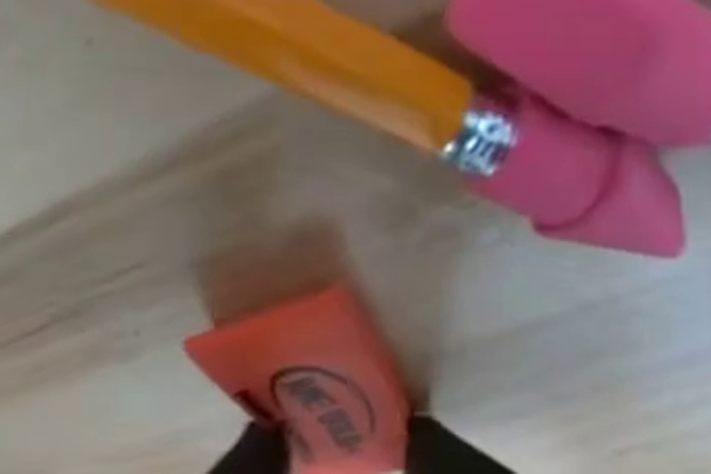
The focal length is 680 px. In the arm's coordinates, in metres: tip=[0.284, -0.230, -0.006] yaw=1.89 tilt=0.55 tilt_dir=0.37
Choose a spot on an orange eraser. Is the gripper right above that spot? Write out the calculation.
Orange eraser: pixel (302, 387)
Spot straight below the gripper: (348, 447)
Offset right in the picture ≈ -0.008 m
Offset up in the picture ≈ 0.021 m
Picture right, in the arm's axes = (cos(yaw), sin(yaw)) = (cos(1.89), sin(1.89)) = (-0.314, 0.949)
Picture up, in the arm's axes = (-sin(yaw), cos(yaw)) = (-0.949, -0.314)
Move = offset right × picture right + offset up × picture up = -0.008 × (-0.314, 0.949) + 0.021 × (-0.949, -0.314) = (-0.017, -0.014) m
Goal = tip + move = (0.284, -0.230) + (-0.017, -0.014) = (0.267, -0.244) m
Length of the move = √((-0.017)² + (-0.014)²) = 0.022 m
Lined up (within 0.02 m)? 0.022 ≥ 0.02, so no
